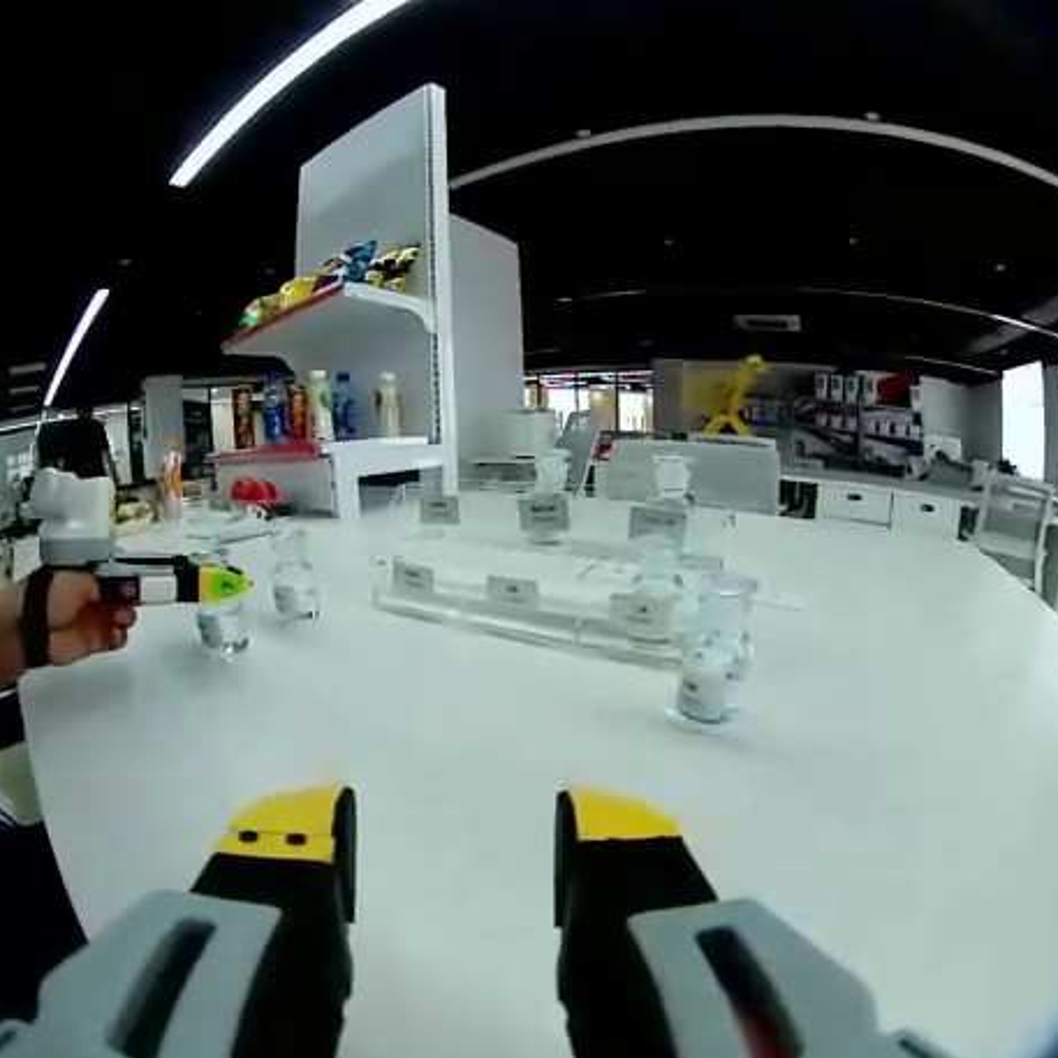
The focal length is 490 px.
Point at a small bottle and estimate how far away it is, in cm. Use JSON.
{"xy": [295, 584], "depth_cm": 45.2}
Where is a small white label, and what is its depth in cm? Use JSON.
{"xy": [505, 591], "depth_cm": 42.0}
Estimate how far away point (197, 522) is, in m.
1.104
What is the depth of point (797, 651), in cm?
33.8
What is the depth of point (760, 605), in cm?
44.6
